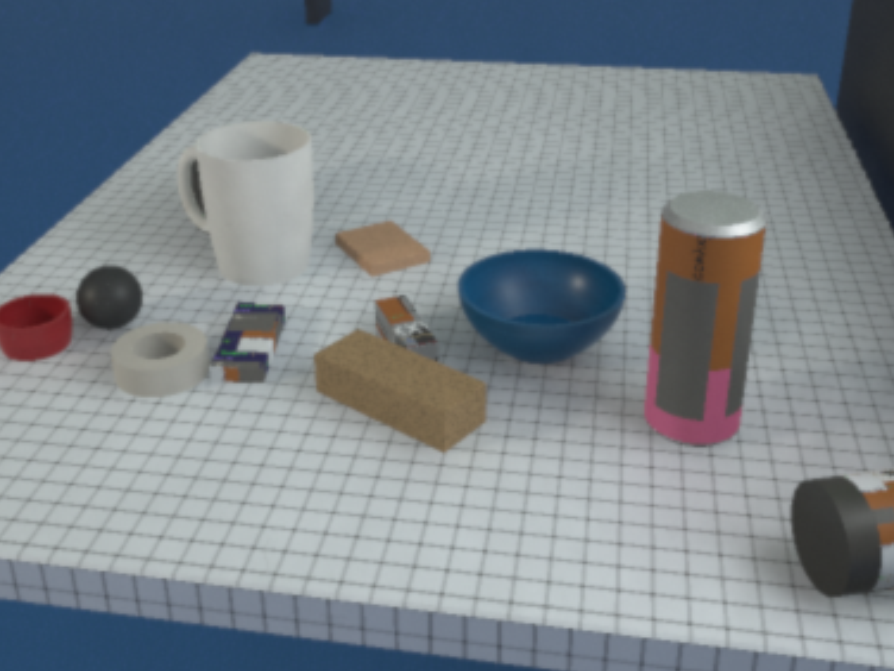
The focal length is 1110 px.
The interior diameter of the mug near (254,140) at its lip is 7.7 centimeters.
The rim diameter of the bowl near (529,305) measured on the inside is 9.7 centimeters.
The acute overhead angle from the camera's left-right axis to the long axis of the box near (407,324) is 70 deg.
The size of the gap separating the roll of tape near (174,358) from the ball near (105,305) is 2.4 centimeters.
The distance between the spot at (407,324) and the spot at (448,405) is 10.3 centimeters.
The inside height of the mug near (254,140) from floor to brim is 9.6 centimeters.
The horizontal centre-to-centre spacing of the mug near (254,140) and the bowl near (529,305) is 22.6 centimeters.
